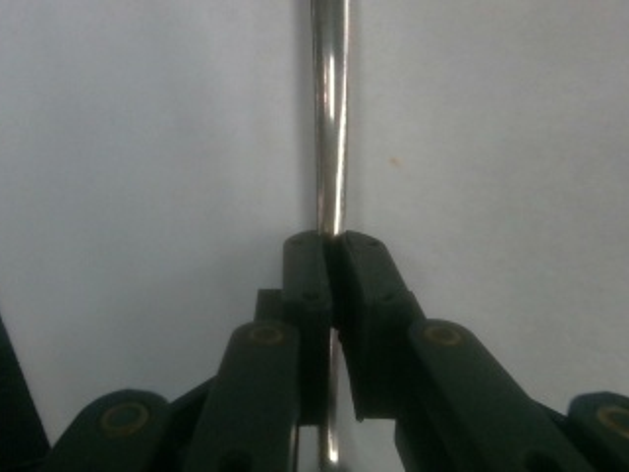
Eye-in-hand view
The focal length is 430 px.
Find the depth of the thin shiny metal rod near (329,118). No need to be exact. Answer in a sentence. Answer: The camera is 10 centimetres from the thin shiny metal rod near (329,118).
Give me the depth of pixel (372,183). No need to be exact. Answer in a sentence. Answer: I'd say 11 centimetres.
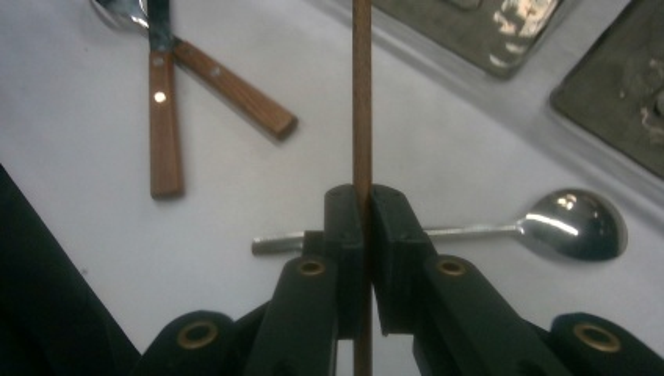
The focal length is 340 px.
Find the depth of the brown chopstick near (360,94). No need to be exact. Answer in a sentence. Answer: The camera is 9 centimetres from the brown chopstick near (360,94).
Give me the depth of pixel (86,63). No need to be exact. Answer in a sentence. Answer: I'd say 23 centimetres.
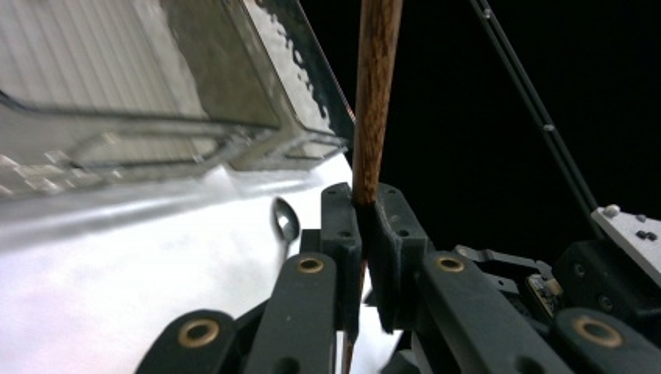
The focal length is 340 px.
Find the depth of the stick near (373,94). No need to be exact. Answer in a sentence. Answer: The camera is 8 centimetres from the stick near (373,94).
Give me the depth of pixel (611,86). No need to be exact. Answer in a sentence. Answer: I'd say 87 centimetres.
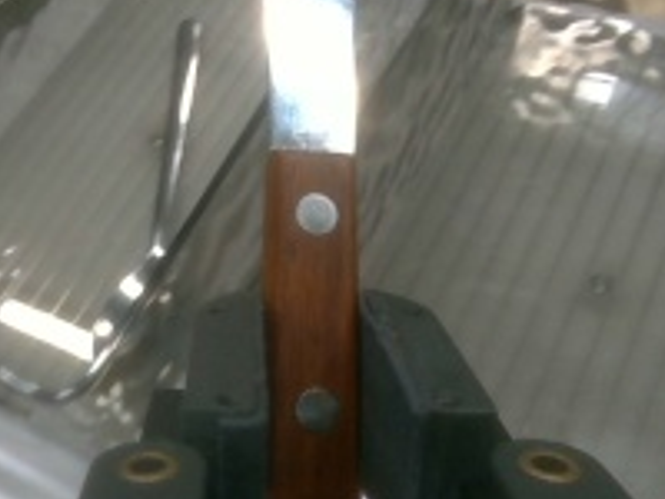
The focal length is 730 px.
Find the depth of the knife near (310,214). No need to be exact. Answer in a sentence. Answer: The camera is 9 centimetres from the knife near (310,214).
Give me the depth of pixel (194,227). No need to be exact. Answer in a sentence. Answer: I'd say 19 centimetres.
